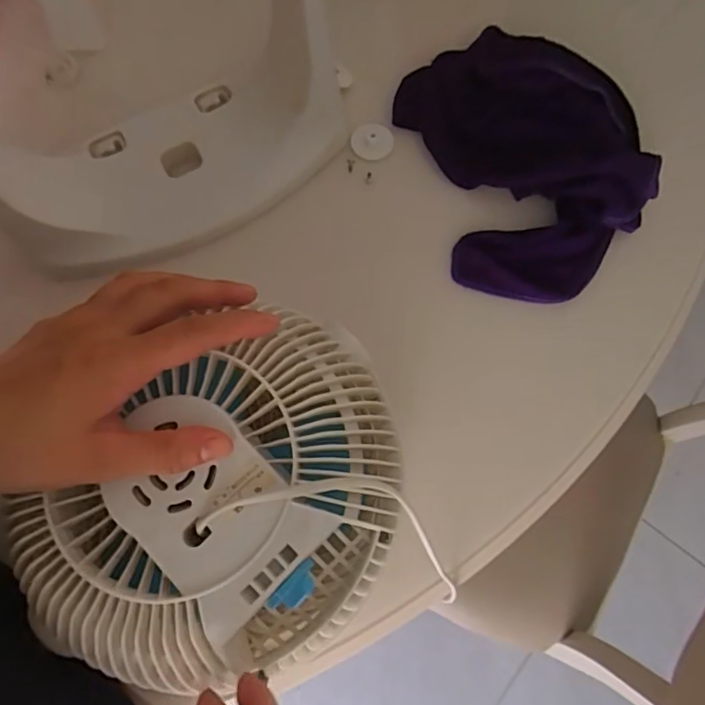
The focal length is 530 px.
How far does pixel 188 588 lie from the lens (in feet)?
0.764

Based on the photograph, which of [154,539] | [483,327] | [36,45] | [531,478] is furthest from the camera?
[36,45]

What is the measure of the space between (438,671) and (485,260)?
2.872ft

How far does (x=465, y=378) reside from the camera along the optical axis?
403 mm

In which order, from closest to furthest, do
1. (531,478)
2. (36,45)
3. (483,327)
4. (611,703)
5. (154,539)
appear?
(154,539), (531,478), (483,327), (36,45), (611,703)

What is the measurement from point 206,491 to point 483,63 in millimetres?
406

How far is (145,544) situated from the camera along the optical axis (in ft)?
0.787

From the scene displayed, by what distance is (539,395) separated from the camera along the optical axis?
389mm

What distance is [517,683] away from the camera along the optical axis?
3.118ft

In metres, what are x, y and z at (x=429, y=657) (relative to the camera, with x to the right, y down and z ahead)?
(0.144, 0.569, 0.980)

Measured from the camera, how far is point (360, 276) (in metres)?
0.440

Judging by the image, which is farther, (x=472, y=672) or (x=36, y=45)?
(x=472, y=672)

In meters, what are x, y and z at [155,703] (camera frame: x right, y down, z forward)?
(-0.124, 0.220, 0.330)

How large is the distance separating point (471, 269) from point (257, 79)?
23.4 centimetres

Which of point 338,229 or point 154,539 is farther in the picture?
point 338,229

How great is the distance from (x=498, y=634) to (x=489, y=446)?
1.251ft

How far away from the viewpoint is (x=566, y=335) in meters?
0.397

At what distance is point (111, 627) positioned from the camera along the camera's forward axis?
0.231 m

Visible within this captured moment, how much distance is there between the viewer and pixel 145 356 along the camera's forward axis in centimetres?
23.5

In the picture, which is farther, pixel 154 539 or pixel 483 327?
pixel 483 327

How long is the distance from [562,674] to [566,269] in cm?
85.2

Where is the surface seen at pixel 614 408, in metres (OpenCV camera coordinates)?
(0.189, 0.041, 0.379)

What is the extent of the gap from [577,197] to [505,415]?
175 millimetres
